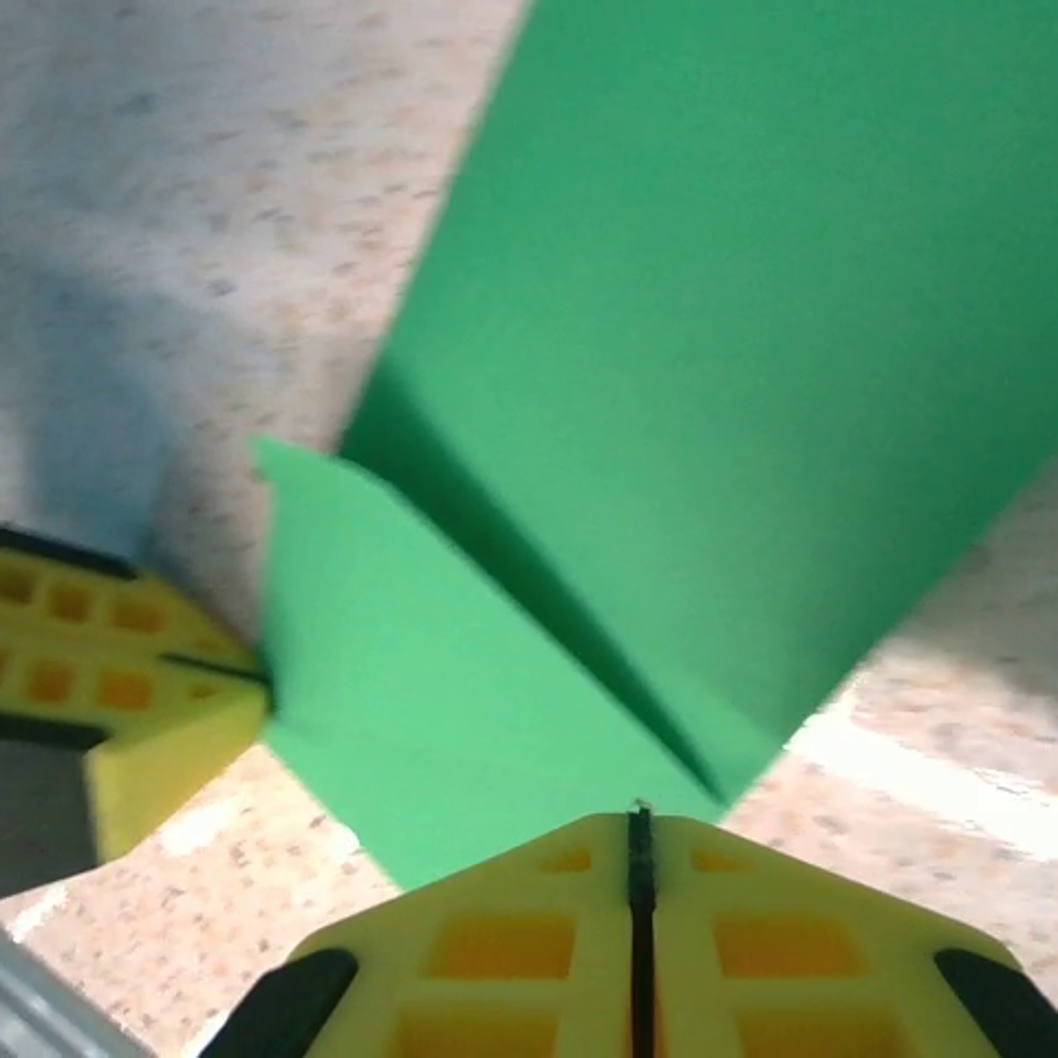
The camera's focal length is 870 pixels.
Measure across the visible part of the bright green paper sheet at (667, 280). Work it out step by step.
Actual size: about 9.5 cm
Edges: (487, 113), (958, 551)
Size in pixels = sqrt((958 - 487)^2 + (551 - 113)^2) = 643 px
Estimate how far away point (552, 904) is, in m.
0.07
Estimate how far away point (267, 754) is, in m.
0.19
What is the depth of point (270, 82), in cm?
15.0
